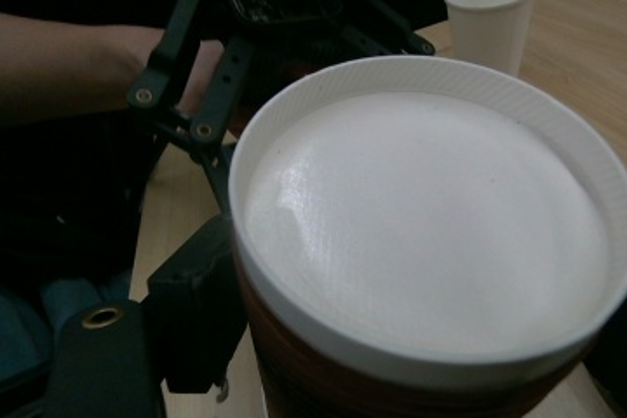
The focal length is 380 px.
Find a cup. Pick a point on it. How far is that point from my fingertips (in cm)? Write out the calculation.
Where the fingertips would meet: pixel (393, 230), depth ≈ 11.2 cm
Cup: pixel (488, 21), depth ≈ 29.1 cm
Ahead = object depth - fingertip depth = 29.1 - 11.2 = 17.9 cm
Right of the fingertips ≈ 8.8 cm
Down from the fingertips ≈ -15.1 cm
Straight-line distance = √(ahead² + right² + down²) = √(17.9² + 8.8² + (-15.1)²) = 25.0 cm
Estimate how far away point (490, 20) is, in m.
0.289
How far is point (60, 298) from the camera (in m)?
0.271
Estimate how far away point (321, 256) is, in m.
0.067
